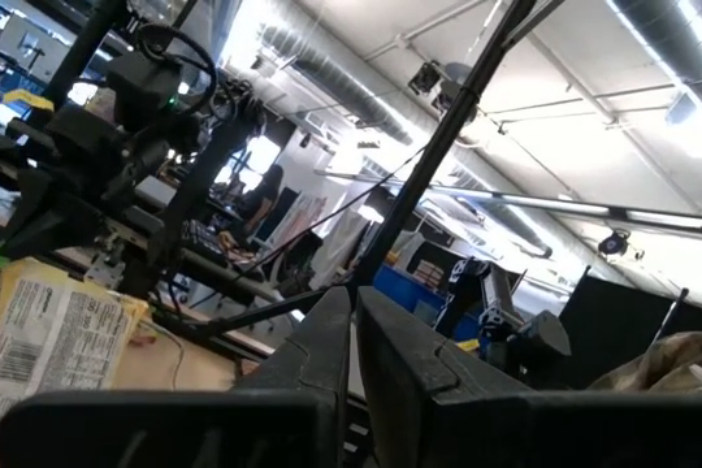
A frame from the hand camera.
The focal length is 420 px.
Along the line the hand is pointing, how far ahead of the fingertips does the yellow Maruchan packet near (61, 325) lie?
0.201 metres.
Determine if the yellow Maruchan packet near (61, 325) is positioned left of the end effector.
Yep.
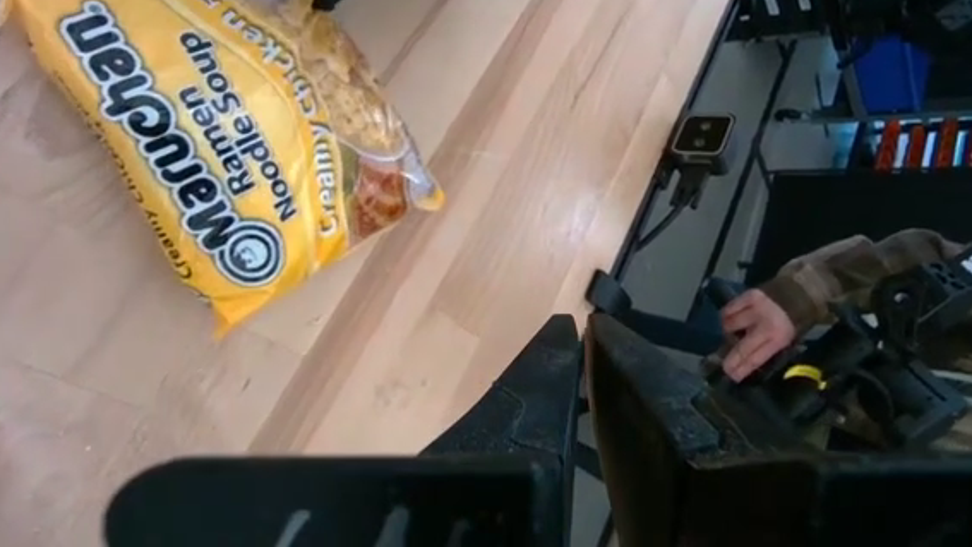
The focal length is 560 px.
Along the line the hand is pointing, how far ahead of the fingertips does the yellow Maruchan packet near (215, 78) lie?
0.098 metres.
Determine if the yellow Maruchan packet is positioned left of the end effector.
Yep.
